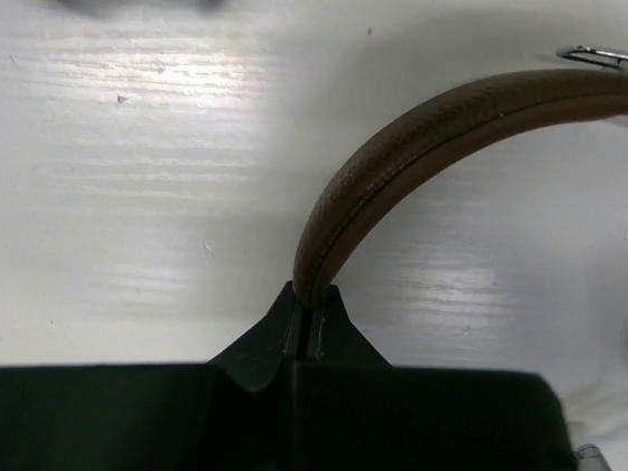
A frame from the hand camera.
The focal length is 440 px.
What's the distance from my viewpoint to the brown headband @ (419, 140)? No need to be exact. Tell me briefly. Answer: From the viewpoint of this photo, the brown headband @ (419, 140) is 105 mm away.
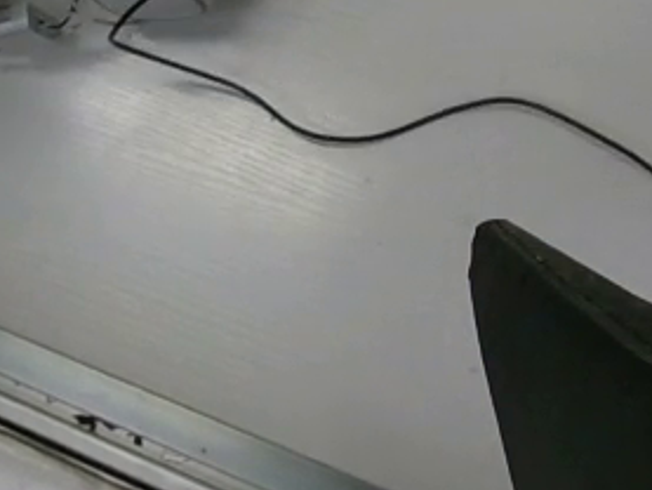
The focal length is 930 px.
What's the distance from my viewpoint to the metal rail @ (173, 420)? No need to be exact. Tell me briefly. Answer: From the viewpoint of this photo, the metal rail @ (173, 420) is 427 mm away.
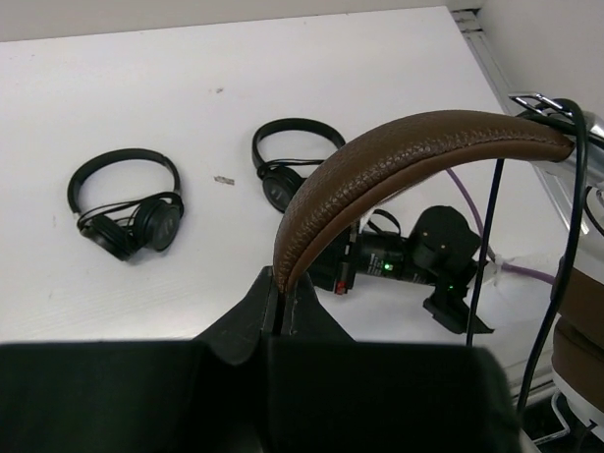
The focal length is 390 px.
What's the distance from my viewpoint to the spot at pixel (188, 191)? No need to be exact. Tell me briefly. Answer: From the viewpoint of this photo, the spot at pixel (188, 191) is 572 mm away.
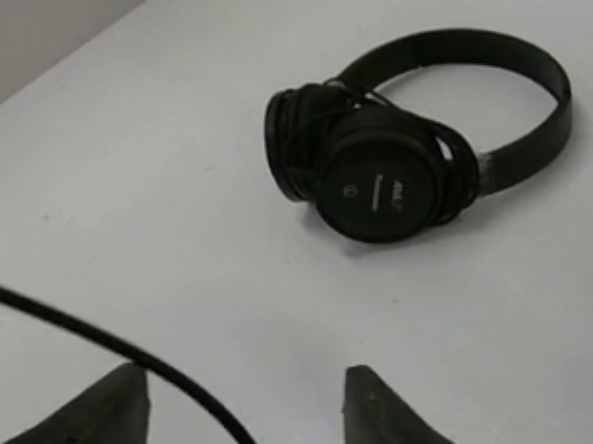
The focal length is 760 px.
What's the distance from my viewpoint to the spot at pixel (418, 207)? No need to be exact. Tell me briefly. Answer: From the viewpoint of this photo, the spot at pixel (418, 207) is 394 mm away.
